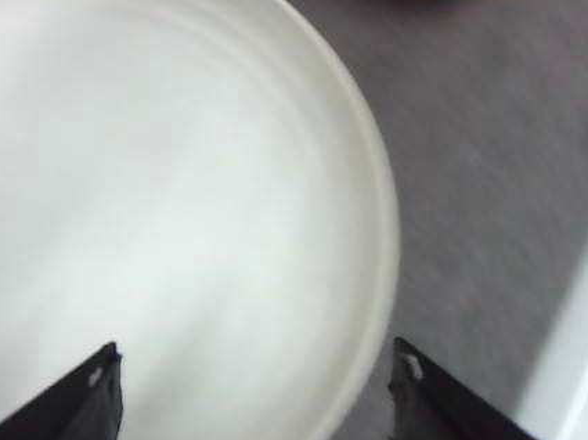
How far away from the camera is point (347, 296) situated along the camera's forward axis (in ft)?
0.745

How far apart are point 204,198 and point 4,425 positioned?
142mm

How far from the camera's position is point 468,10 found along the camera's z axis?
0.256 metres

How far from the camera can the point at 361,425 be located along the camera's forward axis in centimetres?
22.3

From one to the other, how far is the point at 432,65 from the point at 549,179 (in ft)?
0.206

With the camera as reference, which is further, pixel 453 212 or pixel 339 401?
pixel 453 212

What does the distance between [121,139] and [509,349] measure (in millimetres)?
161

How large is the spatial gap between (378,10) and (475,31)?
40 millimetres

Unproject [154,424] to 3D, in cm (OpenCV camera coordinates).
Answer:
(-4.7, 6.9, 21.0)

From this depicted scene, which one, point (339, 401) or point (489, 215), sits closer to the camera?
point (339, 401)

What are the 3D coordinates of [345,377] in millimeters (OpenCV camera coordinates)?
(17, 54, 218)

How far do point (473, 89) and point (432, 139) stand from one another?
27 millimetres

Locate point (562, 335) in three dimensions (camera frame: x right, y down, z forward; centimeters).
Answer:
(9.7, 4.2, 23.8)

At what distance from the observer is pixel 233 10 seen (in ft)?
0.793

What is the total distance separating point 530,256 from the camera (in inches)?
9.51

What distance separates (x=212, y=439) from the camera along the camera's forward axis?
212mm

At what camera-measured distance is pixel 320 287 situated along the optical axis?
8.93 inches

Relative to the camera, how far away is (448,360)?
0.231 m

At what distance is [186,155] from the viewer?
229mm

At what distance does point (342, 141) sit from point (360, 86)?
0.024 meters
